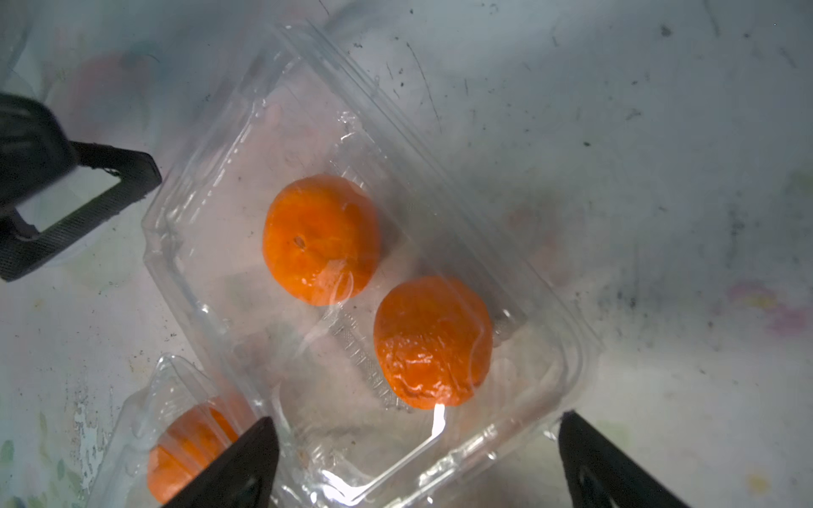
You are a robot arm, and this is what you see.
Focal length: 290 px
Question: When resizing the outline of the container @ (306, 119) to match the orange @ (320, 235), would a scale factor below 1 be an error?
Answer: no

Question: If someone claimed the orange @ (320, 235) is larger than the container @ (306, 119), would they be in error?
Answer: yes

